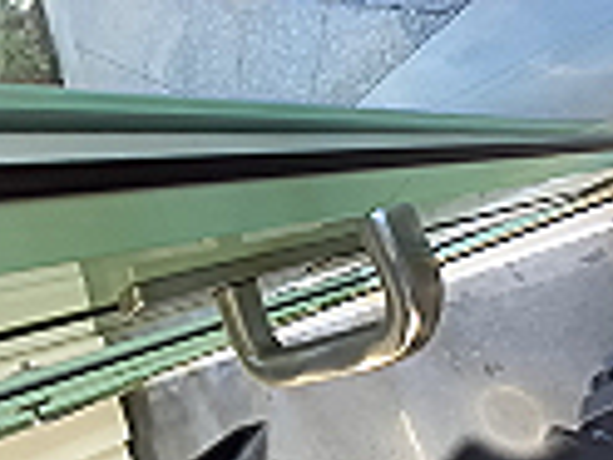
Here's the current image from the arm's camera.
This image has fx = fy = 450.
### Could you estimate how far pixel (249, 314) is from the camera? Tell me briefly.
The camera sees pixel (249, 314) at a depth of 226 mm.

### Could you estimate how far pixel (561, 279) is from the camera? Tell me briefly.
The camera sees pixel (561, 279) at a depth of 1100 mm.

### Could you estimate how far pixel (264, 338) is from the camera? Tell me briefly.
The camera sees pixel (264, 338) at a depth of 219 mm.

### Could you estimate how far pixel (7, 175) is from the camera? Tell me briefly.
The camera sees pixel (7, 175) at a depth of 132 mm.

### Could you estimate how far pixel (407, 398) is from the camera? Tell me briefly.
The camera sees pixel (407, 398) at a depth of 1586 mm.

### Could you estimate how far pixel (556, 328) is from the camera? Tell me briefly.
The camera sees pixel (556, 328) at a depth of 1127 mm.

